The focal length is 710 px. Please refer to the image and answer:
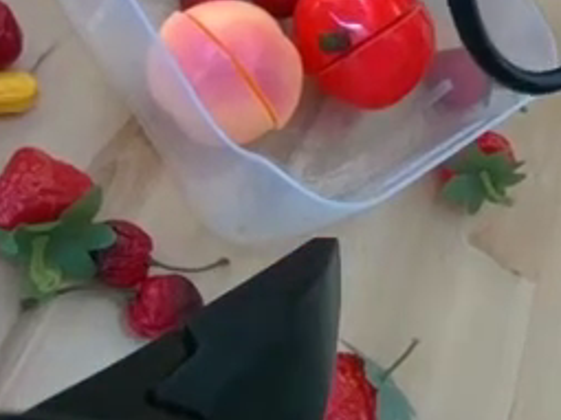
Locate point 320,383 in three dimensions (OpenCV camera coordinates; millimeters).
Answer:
(6, 22, 95)

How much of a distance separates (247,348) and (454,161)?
0.254m

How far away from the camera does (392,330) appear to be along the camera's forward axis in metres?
0.295

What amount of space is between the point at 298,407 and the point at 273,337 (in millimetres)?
15

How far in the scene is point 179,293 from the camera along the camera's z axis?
251 millimetres

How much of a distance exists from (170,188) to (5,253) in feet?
0.191

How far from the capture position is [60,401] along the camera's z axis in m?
0.068

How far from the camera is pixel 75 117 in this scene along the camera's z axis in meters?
0.273

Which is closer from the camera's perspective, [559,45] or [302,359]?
[302,359]

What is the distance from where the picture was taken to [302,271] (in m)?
0.094

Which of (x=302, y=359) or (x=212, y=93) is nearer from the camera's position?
(x=302, y=359)

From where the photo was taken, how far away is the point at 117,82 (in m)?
0.276

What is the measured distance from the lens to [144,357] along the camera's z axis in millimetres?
73

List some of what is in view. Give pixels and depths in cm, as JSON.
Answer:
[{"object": "red fruit", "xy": [364, 34], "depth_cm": 27.3}]

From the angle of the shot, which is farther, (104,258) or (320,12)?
(320,12)

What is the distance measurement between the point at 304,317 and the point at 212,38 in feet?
0.587

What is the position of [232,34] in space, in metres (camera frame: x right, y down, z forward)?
(-0.016, -0.061, 0.251)

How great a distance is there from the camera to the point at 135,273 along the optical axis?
0.252m
